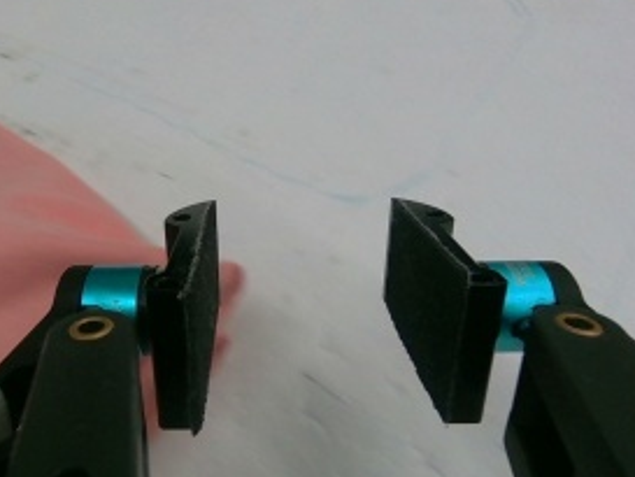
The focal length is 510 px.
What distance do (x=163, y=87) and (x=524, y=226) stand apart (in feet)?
0.551

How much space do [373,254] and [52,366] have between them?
12.8 centimetres

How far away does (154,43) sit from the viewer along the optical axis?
259mm

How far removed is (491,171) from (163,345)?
0.160 m

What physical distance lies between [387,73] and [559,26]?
0.300ft

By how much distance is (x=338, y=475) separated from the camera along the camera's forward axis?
13.4 centimetres

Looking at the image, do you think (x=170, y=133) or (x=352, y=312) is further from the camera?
(x=170, y=133)

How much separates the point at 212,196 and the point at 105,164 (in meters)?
0.052

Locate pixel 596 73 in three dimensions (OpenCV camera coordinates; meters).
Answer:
(0.121, -0.073, 0.239)

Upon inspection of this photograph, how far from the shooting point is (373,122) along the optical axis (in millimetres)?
219

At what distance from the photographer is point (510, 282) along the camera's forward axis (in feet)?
0.284

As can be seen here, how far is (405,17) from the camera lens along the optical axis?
0.883 ft

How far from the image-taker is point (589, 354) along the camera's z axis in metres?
0.070

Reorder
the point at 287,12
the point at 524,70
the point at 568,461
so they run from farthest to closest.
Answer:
1. the point at 287,12
2. the point at 524,70
3. the point at 568,461

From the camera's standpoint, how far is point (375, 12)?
272 mm

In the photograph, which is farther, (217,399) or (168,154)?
(168,154)

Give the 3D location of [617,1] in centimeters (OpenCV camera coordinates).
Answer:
(14.9, -11.9, 27.5)

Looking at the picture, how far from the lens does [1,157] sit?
0.207 m

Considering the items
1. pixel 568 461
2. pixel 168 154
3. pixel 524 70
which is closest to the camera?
pixel 568 461

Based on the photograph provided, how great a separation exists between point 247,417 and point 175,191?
0.095 meters

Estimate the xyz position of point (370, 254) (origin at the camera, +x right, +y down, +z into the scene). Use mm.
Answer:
(18, 6, 178)

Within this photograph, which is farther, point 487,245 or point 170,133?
point 170,133

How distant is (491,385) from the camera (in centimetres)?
14.8
